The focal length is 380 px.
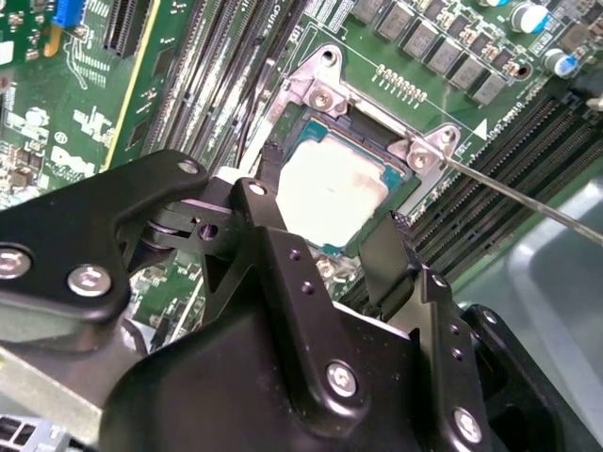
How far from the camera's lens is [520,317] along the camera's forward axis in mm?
157

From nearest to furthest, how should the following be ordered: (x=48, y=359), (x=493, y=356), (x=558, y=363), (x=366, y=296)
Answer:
(x=48, y=359), (x=493, y=356), (x=558, y=363), (x=366, y=296)

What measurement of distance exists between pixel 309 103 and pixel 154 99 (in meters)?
0.057

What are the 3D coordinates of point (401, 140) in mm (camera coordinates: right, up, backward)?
(40, 33, -148)

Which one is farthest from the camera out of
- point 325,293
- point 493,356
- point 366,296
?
point 366,296

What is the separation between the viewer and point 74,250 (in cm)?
6.4

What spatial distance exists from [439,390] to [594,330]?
96 mm

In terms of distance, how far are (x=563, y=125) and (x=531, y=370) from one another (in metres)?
0.095

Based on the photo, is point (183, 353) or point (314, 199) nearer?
point (183, 353)

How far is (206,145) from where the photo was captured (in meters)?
0.156

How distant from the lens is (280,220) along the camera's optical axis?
3.96 inches

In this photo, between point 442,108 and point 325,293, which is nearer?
point 325,293

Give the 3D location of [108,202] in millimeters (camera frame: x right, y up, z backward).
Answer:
(-40, 4, -78)

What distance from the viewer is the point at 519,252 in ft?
0.566

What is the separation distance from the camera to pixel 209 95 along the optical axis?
144 mm

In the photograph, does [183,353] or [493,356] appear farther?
[493,356]

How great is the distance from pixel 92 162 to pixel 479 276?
19.2 cm

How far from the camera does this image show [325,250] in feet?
0.587

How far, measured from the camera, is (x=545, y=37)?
0.125 metres

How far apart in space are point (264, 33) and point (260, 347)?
0.358 ft

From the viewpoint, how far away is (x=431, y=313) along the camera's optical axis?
0.317 ft

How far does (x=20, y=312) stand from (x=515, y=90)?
6.22 inches

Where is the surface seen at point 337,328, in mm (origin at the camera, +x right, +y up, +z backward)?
(7, -20, -72)
